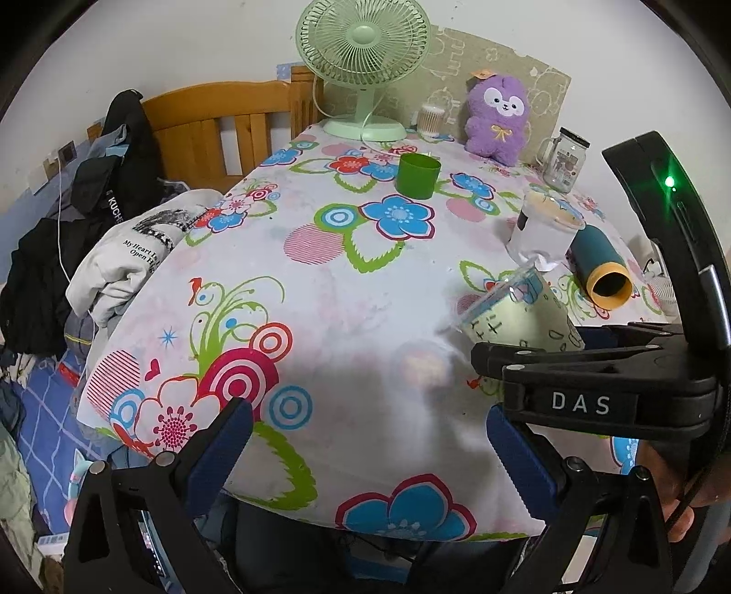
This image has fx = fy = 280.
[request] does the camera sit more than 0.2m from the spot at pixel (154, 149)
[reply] yes
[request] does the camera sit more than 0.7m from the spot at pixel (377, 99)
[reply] no
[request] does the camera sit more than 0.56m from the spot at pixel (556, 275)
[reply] no
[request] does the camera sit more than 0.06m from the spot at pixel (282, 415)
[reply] yes
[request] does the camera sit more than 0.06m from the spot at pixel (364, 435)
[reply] yes
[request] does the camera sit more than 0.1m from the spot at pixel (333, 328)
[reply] yes
